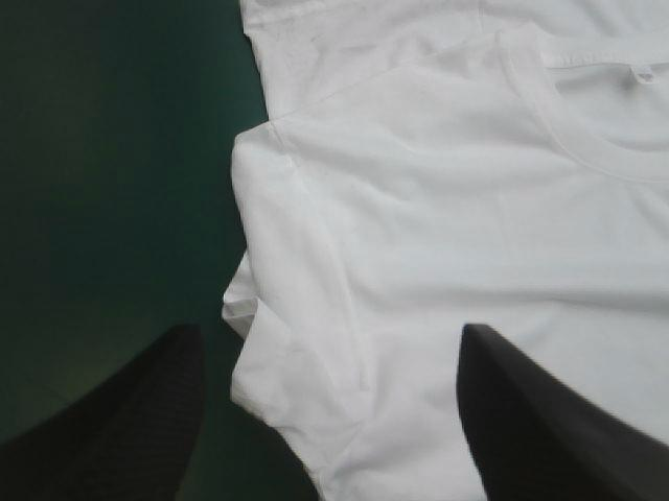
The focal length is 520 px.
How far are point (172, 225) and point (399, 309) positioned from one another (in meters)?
0.151

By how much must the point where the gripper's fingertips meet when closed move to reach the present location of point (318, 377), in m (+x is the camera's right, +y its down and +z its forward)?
(-0.008, 0.049, 0.154)

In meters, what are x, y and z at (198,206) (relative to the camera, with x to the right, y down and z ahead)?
(-0.084, -0.012, 0.331)

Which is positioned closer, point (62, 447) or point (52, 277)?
point (62, 447)

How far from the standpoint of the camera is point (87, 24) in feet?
1.160

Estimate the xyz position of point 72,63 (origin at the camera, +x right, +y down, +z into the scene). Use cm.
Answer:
(-17.1, -10.8, 34.8)

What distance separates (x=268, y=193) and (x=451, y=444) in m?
0.180

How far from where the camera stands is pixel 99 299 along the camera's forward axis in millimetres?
318

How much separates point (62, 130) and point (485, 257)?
11.14 inches

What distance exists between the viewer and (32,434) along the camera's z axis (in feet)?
0.242

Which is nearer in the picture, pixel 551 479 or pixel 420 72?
pixel 551 479

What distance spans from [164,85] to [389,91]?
5.90 inches

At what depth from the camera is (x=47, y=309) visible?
0.316 meters

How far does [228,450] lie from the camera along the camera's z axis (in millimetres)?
303

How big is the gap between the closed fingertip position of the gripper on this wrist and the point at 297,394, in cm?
16.1

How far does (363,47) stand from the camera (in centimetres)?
35.3

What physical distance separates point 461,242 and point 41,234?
0.262 m

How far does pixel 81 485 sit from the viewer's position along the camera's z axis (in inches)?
2.52

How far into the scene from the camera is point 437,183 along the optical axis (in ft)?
1.099

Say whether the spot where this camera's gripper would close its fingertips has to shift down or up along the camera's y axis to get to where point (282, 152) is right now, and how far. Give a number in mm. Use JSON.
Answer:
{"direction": "up", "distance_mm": 77}

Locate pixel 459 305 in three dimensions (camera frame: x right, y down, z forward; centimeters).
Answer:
(7.9, 4.9, 31.5)

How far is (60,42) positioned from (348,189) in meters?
0.218

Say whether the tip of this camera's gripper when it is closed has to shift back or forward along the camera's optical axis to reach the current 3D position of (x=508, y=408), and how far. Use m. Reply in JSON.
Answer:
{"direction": "back", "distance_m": 0.029}

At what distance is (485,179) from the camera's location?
0.336 m

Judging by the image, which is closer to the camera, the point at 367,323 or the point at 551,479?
the point at 551,479
